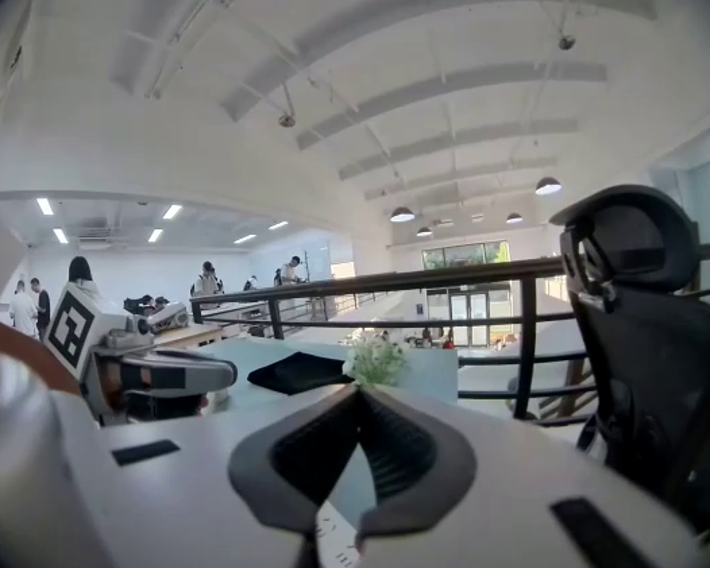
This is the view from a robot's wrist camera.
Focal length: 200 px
the spot at (x=293, y=228) distance from lens ... 5.37 meters
closer to viewer the spot at (x=408, y=177) vs the spot at (x=348, y=143) ... the spot at (x=348, y=143)
further back: the spot at (x=186, y=244) or the spot at (x=342, y=136) ... the spot at (x=186, y=244)
the spot at (x=375, y=111) observed depth ... 2.68 meters
distance camera to the spot at (x=397, y=248) ... 5.98 meters
Distance (the spot at (x=186, y=244), the spot at (x=348, y=143)) ... 4.73 meters
d(the spot at (x=375, y=111), the spot at (x=408, y=177)) ... 2.47 meters
